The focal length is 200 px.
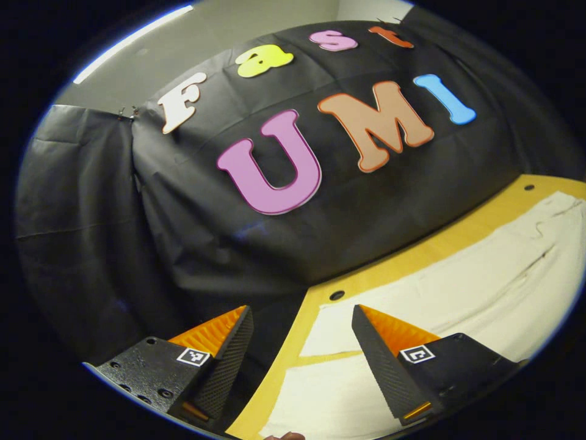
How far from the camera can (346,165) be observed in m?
0.526

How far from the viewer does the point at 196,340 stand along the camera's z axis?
0.080 m

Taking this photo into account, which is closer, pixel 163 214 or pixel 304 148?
pixel 304 148

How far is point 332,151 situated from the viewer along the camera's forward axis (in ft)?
1.719

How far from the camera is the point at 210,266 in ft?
2.192

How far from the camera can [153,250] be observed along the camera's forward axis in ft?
2.075

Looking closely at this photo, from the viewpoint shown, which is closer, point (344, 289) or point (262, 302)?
point (344, 289)

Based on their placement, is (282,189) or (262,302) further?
(262,302)

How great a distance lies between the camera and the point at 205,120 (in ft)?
1.857

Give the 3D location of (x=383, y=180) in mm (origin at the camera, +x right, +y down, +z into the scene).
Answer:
(264, -132, 518)

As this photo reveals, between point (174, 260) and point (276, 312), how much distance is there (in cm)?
45.7

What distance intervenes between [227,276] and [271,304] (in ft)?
0.685

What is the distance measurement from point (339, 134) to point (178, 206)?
617mm

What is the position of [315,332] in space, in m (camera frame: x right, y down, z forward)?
(0.052, 0.302, 0.392)

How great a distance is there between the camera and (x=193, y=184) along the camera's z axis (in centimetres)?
61.2

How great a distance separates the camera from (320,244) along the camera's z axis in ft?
1.956

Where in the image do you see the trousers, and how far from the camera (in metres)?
(459, 287), 0.246 metres

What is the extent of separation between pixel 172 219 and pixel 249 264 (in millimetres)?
356
